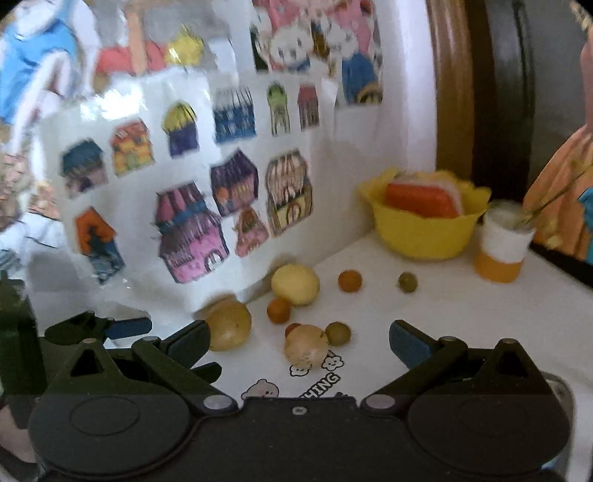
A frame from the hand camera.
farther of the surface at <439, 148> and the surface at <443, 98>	surface at <439, 148>
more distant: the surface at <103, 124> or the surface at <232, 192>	surface at <232, 192>
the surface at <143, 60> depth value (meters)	0.187
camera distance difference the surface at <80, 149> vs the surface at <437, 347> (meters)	0.097
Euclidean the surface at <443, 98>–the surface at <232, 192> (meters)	0.418
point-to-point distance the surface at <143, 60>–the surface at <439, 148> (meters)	0.508
